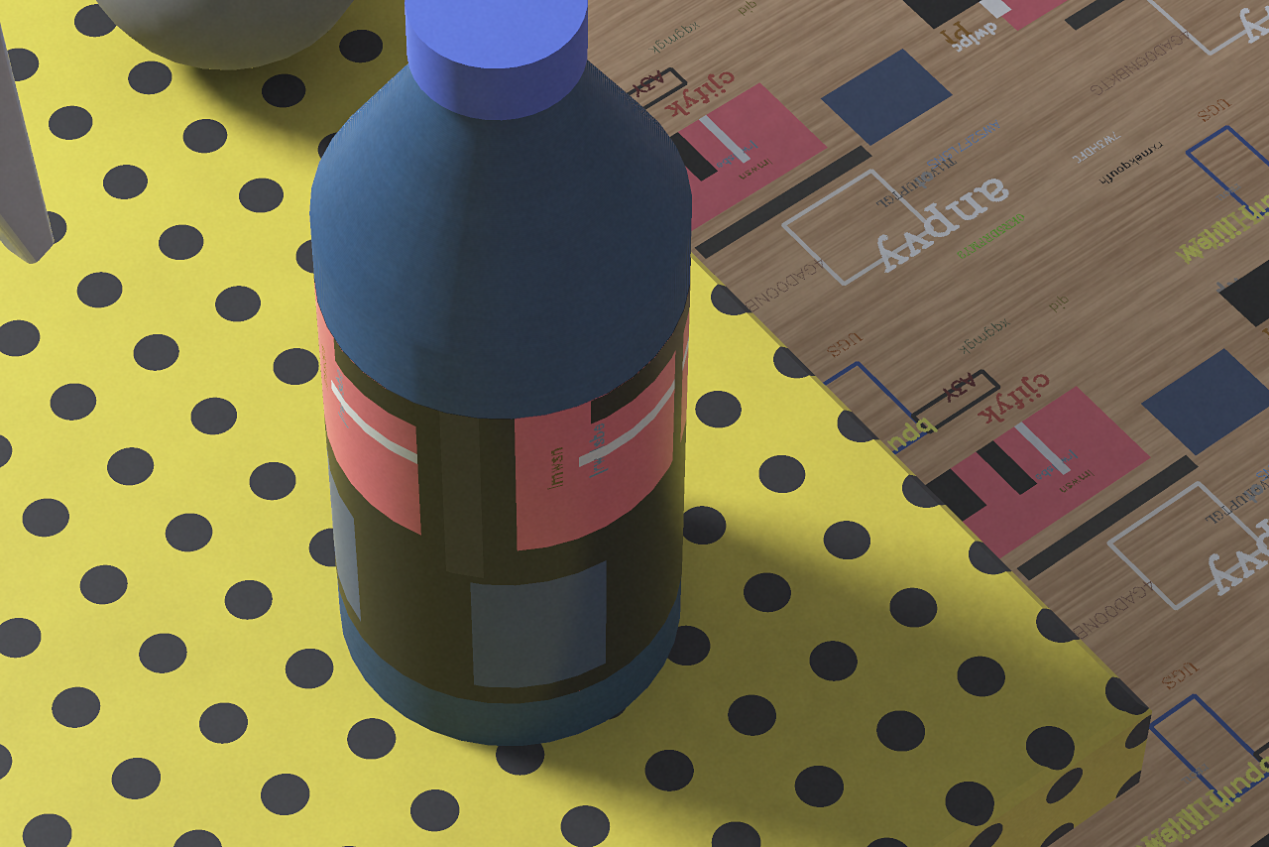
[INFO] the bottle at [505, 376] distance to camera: 79.2 cm
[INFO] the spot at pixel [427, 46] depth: 75.8 cm
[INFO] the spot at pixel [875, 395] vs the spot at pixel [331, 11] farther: the spot at pixel [875, 395]
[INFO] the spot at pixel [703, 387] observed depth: 93.8 cm
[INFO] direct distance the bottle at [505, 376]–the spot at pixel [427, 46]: 6.4 cm
